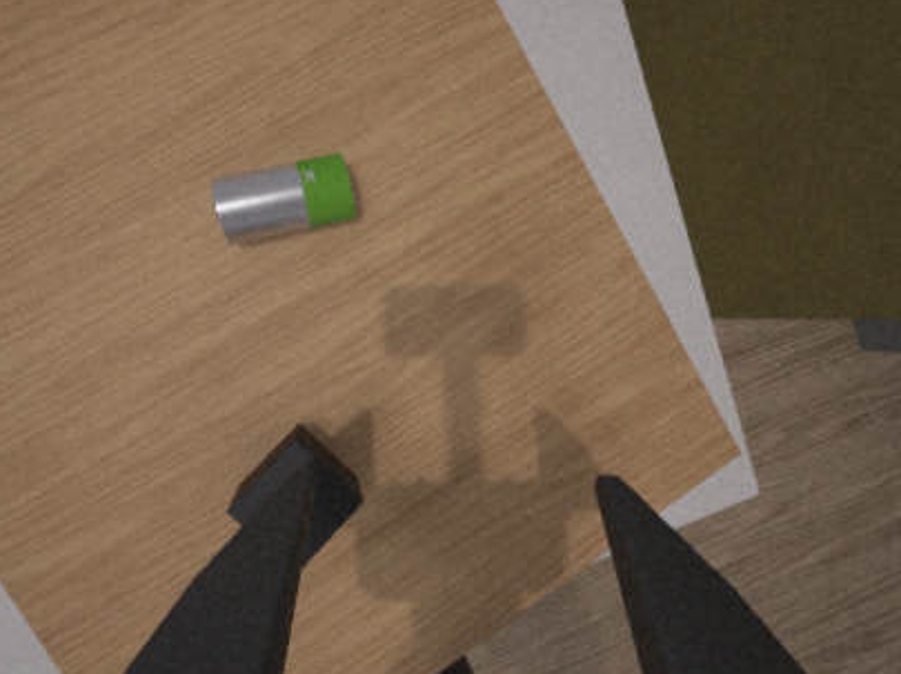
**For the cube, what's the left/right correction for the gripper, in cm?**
4.2 to the left

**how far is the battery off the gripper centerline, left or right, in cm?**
6.0 to the left

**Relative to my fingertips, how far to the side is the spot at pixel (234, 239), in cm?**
7.9 to the left

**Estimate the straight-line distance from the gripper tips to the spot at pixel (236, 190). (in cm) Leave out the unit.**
13.3

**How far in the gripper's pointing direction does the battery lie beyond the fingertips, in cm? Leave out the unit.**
10.6

